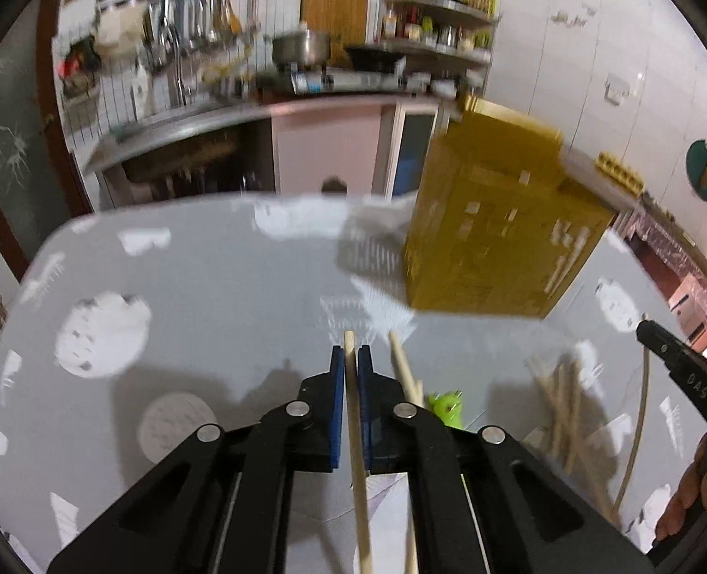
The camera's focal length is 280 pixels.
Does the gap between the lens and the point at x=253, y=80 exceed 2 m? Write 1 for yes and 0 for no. 0
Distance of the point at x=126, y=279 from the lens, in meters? 0.223 m from the camera.
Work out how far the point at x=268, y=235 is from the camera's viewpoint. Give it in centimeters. Looks like 28.1 cm.
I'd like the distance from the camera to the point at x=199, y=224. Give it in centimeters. It's roughly 28.8 cm from the lens.
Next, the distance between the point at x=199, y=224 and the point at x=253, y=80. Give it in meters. Just about 1.147 m.
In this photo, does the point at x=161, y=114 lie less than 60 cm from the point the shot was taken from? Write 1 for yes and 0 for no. 0
